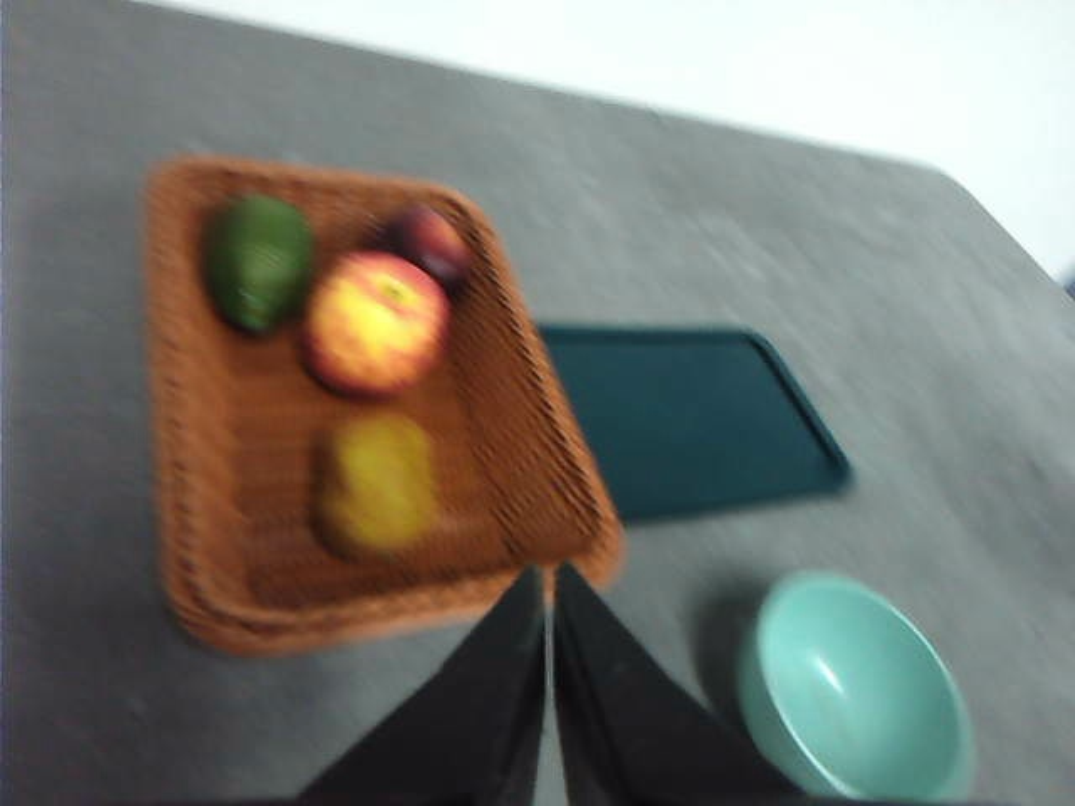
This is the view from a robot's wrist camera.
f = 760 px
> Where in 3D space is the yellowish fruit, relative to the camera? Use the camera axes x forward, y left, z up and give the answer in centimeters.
[33.8, 7.7, -3.7]
